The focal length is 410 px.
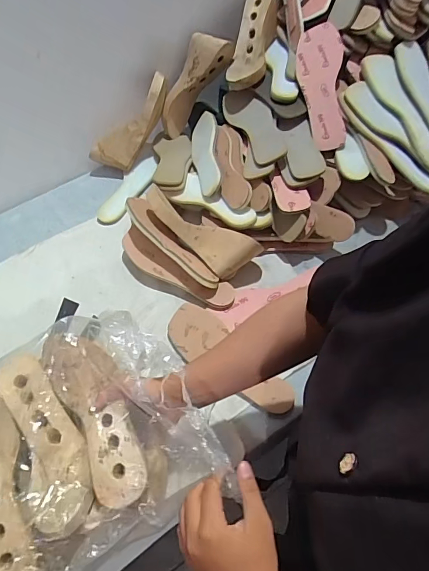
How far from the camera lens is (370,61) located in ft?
2.353

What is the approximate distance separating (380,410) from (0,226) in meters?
0.813

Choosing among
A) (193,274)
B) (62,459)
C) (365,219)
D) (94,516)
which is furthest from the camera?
(365,219)

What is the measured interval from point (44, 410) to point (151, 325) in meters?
0.240

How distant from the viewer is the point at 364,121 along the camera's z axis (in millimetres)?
713

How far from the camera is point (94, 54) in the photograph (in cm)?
73.1

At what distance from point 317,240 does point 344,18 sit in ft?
1.274

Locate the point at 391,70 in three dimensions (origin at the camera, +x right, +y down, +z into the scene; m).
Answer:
(0.314, -0.380, 0.719)

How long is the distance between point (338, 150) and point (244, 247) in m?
0.244

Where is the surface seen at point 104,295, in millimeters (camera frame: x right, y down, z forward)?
(-201, 18, 742)

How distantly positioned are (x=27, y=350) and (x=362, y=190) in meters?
0.625

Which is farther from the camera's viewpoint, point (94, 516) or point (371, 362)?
point (94, 516)

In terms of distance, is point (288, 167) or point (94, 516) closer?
point (94, 516)

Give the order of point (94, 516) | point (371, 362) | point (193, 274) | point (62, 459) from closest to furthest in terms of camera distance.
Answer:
point (371, 362)
point (94, 516)
point (62, 459)
point (193, 274)

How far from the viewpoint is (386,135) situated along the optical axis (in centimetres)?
70.1

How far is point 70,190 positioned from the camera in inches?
34.20

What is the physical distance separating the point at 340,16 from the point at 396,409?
2.397ft

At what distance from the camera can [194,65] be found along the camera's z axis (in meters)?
0.804

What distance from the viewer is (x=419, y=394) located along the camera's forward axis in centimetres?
24.3

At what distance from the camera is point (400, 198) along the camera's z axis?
0.753 metres

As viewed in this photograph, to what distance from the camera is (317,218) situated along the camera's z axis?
0.695 m

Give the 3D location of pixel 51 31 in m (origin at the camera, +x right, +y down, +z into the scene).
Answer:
(-0.272, -0.424, 0.679)

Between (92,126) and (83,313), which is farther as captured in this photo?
(92,126)
